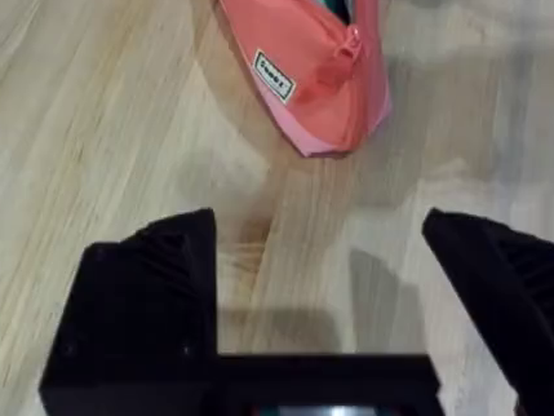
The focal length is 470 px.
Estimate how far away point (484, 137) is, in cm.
34.3
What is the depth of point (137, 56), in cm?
36.7
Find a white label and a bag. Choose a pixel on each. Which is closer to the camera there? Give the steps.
White label: pixel (277, 80), depth ≈ 31.5 cm
Bag: pixel (311, 54), depth ≈ 28.5 cm
Compare the depths: 28.5 < 31.5
Answer: bag
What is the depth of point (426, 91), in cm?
35.5
